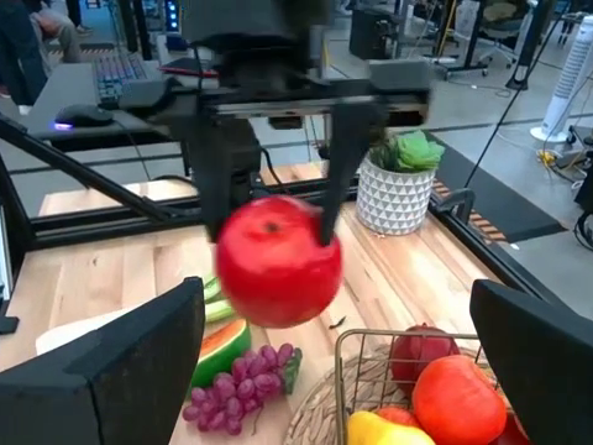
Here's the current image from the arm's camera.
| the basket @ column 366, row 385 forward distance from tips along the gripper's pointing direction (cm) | 27.8 |
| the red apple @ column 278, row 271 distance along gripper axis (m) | 0.098 |
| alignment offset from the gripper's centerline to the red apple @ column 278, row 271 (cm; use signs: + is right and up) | (-2.6, -4.4) |
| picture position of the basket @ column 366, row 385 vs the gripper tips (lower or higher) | lower |
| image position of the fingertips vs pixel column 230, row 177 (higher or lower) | lower |
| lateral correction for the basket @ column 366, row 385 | right |
